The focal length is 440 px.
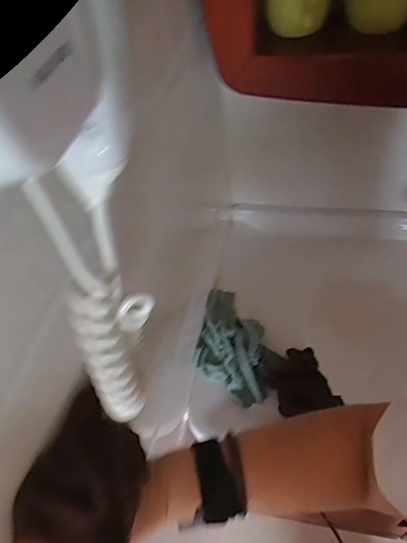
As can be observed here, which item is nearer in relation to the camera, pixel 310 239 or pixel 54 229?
pixel 54 229

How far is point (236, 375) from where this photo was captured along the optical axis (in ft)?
2.256

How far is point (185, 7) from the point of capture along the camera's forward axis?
52.1cm

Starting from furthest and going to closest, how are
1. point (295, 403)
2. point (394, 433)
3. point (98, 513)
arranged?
1. point (295, 403)
2. point (394, 433)
3. point (98, 513)

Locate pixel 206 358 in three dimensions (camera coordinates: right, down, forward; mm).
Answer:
(6, 142, 713)

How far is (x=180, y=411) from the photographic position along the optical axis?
2.198 ft

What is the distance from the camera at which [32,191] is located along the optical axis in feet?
0.671

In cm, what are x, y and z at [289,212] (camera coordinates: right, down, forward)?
(17.2, -11.7, 87.8)

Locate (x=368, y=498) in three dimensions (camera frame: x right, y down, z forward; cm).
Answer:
(13.7, 18.9, 36.0)

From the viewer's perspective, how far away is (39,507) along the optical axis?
27.1 centimetres

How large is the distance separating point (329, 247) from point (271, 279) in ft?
0.441

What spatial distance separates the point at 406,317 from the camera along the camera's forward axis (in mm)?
847

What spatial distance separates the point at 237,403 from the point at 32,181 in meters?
0.549

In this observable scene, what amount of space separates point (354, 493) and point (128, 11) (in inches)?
22.73

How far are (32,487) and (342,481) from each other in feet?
0.815

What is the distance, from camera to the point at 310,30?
529 millimetres

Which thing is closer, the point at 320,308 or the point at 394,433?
the point at 394,433

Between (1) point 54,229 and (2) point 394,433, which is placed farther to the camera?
(2) point 394,433

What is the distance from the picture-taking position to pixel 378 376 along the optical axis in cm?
84.3

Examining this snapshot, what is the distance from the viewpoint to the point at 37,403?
27.4 centimetres

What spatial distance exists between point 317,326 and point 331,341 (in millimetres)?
39

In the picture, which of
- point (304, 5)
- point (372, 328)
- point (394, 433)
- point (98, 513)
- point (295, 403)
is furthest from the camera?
point (372, 328)

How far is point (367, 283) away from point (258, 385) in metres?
0.337
